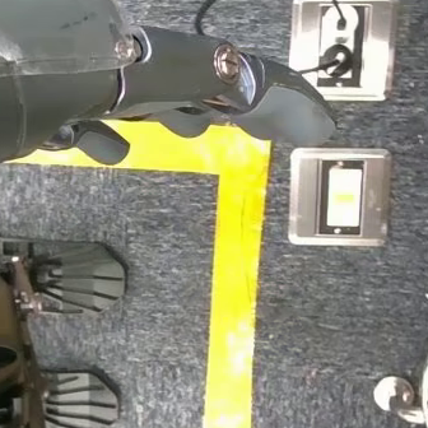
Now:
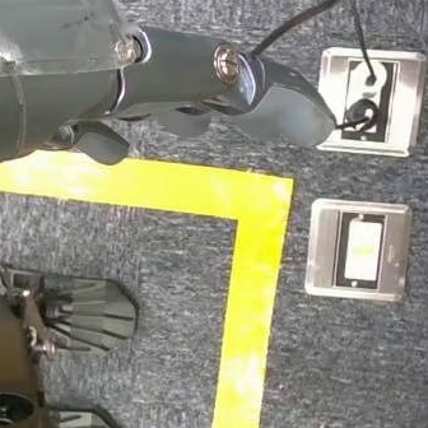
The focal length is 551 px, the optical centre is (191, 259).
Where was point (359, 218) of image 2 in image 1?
[339, 165]
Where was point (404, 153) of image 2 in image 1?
[380, 97]
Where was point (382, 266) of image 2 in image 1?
[364, 212]
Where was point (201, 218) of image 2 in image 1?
[183, 175]
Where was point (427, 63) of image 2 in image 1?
[399, 3]
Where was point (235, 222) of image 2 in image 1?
[216, 177]
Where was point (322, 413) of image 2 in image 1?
[313, 360]
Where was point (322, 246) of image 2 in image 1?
[304, 195]
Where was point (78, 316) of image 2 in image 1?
[68, 279]
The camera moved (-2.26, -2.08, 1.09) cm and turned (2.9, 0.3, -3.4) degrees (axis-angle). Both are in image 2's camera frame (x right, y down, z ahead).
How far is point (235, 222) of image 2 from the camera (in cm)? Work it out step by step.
Same point in image 1: (216, 177)
Lens distortion: small
Corrected for the turn = (216, 177) rotated by (-2.9, -0.3, 3.4) degrees = (217, 207)
Disparity in x = 217 − 235 = -18 px
Pixels from centre = 217 − 191 = 26 px
Depth = (focal length × move right − pixels from centre × move ahead) / disparity = (551 × (-2.26) − 26 × 1.09) / (-18) = (-1245.26 − 28.34) / (-18) = -1273.6 / (-18) = 70.8 cm
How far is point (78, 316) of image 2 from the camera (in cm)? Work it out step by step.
Same point in image 1: (68, 279)
Lens distortion: small
Corrected for the turn = (68, 279) rotated by (-2.9, -0.3, 3.4) degrees = (63, 300)
Disparity in y = 300 − 316 = -16 px
Pixels from centre = 300 − 259 = 41 px
Depth = (focal length × move down − pixels from centre × move ahead) / disparity = (551 × (-2.08) − 41 × 1.09) / (-16) = (-1146.08 − 44.69) / (-16) = -1190.77 / (-16) = 74.4 cm
